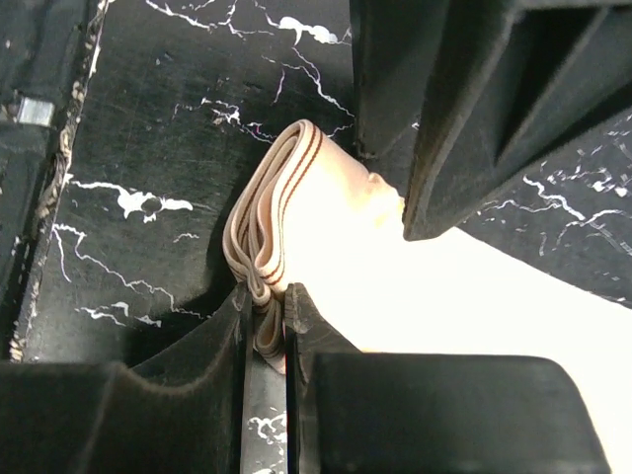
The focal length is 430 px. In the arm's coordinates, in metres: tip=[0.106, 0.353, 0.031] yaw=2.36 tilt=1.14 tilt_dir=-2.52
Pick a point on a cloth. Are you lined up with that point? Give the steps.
Cloth: at (461, 300)
Spot straight below the gripper: (269, 292)
Offset right in the image ≈ 0.093 m
Offset up in the image ≈ 0.000 m
Image right, in the arm's axes = (cos(yaw), sin(yaw)) = (cos(2.36), sin(2.36)) = (-0.710, 0.704)
Image up, in the arm's axes = (-sin(yaw), cos(yaw)) = (-0.704, -0.710)
Move = offset right · image right + offset up · image up = 0.093 · (-0.710, 0.704) + 0.000 · (-0.704, -0.710) = (-0.066, 0.065) m
New position = tip + move = (0.106, 0.353) + (-0.066, 0.065) = (0.040, 0.418) m
Length of the move = √((-0.066)² + 0.065²) = 0.093 m
Lined up (within 0.02 m)? 0.093 ≥ 0.02, so no
